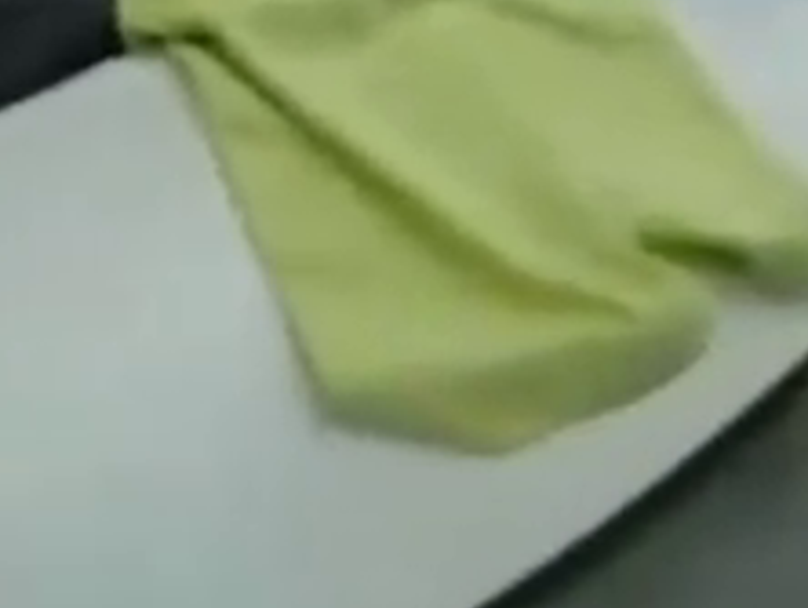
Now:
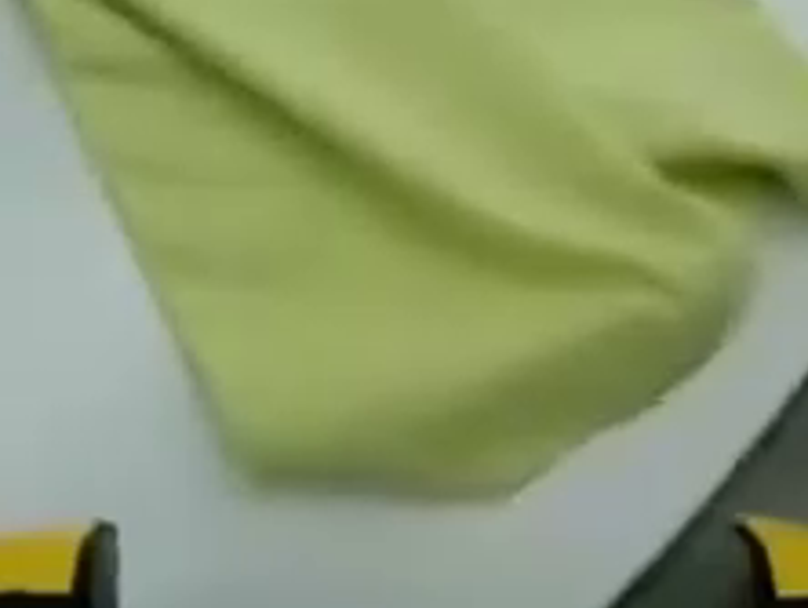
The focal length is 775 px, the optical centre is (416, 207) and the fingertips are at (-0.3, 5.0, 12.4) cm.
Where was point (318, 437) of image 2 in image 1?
[379, 400]
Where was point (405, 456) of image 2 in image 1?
[440, 419]
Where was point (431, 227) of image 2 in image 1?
[471, 267]
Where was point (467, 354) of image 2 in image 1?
[490, 356]
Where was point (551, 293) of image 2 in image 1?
[555, 321]
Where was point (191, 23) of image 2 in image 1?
[308, 105]
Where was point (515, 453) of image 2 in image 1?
[517, 426]
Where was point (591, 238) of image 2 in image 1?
[590, 287]
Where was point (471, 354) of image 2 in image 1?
[493, 356]
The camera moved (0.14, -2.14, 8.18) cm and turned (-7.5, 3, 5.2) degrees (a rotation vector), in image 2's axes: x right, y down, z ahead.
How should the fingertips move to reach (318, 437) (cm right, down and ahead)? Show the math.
Match in image 1: (379, 400)
Lens distortion: small
Corrected for the turn = (379, 400) rotated by (7.5, -3, -5.2) degrees = (352, 300)
Parallax in y = 300 - 437 = -137 px
Pixels from centre = 300 - 207 = 93 px
Depth = (focal length * move down - pixels from centre * move ahead) / parallax = (775 * (-2.14) - 93 * 8.18) / (-137) = (-1658.5 - 760.74) / (-137) = -2419.24 / (-137) = 17.7 cm
Right of the camera: about -2.3 cm
Down from the camera: about 5.5 cm
Offset = (right, down, depth) - fingertips = (-2.3, 5.5, 17.7) - (-0.3, 5.0, 12.4) = (-2.0, 0.5, 5.3) cm
Between the fingers? no
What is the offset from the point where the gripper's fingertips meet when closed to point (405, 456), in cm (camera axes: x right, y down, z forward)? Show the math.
Match in image 1: (440, 419)
Lens distortion: small
Corrected for the turn = (440, 419) rotated by (7.5, -3, -5.2) degrees = (413, 312)
Parallax in y = 312 - 456 = -144 px
Pixels from centre = 312 - 207 = 105 px
Depth = (focal length * move down - pixels from centre * move ahead) / parallax = (775 * (-2.14) - 105 * 8.18) / (-144) = (-1658.5 - 858.9) / (-144) = -2517.4 / (-144) = 17.5 cm
Right of the camera: about -0.3 cm
Down from the camera: about 5.8 cm
Offset = (right, down, depth) - fingertips = (-0.3, 5.8, 17.5) - (-0.3, 5.0, 12.4) = (0.0, 0.8, 5.1) cm
Between the fingers? no
